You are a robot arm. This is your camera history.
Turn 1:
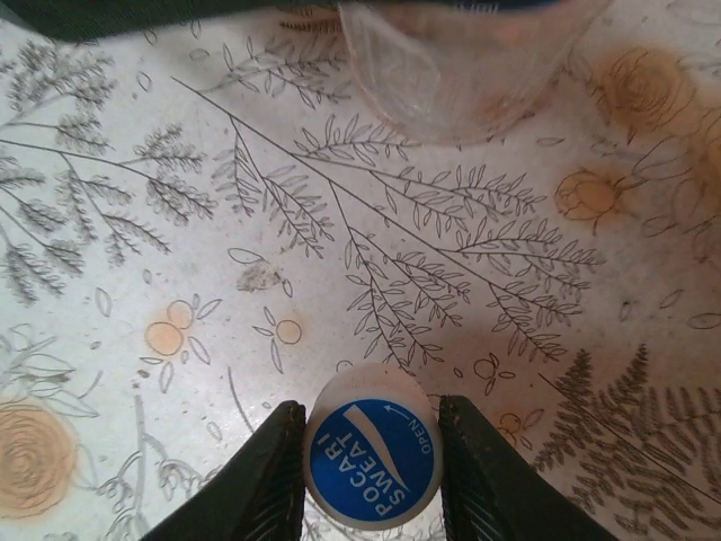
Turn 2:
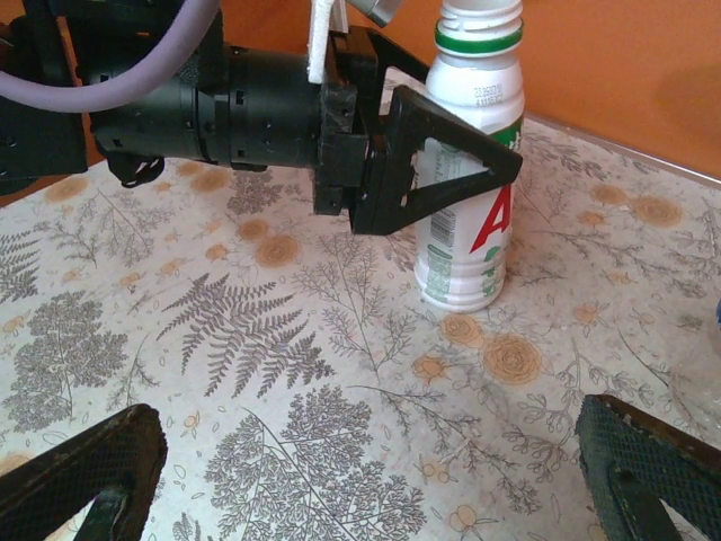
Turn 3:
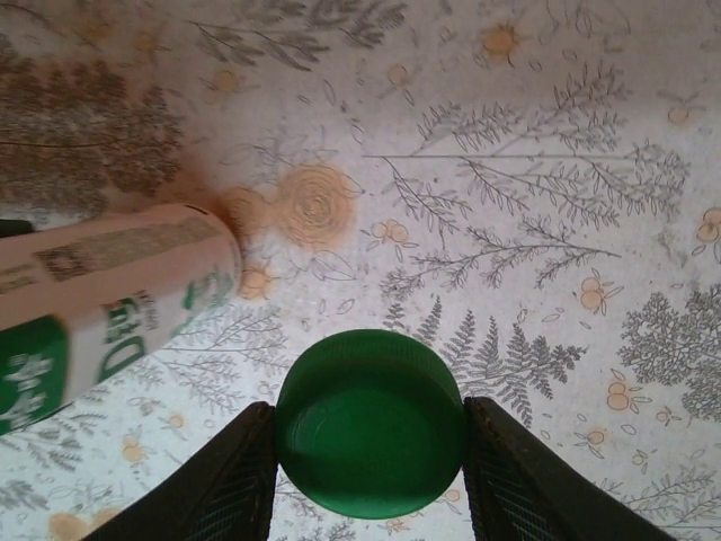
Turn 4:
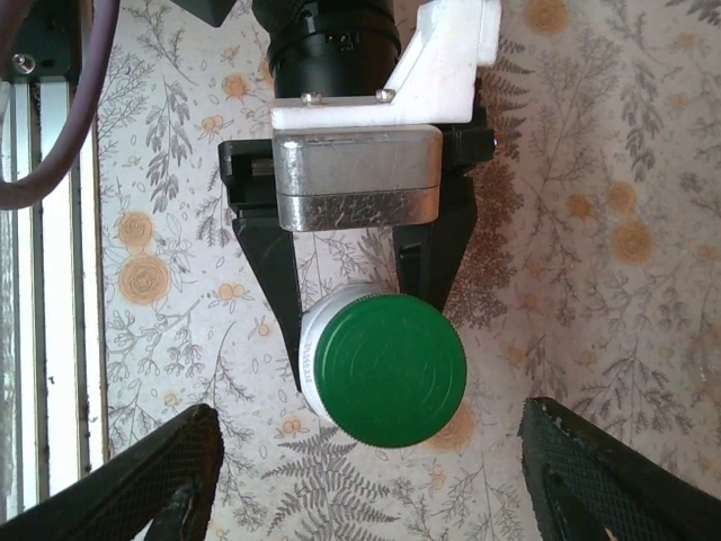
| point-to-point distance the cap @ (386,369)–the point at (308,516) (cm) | 28.3 |
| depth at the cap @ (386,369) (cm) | 11.1 |
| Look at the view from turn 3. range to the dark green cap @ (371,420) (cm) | 8.9 |
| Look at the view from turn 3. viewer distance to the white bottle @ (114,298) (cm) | 14.2 |
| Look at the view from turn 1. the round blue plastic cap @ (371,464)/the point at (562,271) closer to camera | round blue plastic cap @ (371,464) |
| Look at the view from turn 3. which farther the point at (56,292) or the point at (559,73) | point at (559,73) |
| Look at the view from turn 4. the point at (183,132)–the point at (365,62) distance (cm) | 23.7 |
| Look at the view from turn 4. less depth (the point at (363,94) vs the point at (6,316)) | point at (363,94) |
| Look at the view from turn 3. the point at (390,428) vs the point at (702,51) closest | point at (390,428) |
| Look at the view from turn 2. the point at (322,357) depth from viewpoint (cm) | 31.2 |
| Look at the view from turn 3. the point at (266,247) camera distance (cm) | 24.1 |
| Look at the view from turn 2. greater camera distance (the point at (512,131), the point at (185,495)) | point at (185,495) |
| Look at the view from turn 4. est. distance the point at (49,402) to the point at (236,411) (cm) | 14.1 |
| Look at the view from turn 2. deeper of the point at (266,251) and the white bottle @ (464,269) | point at (266,251) |
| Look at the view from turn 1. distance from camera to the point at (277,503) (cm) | 7.1 |
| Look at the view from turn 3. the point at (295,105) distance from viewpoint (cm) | 22.3 |
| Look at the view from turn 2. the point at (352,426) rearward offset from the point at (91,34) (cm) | 9.5 |
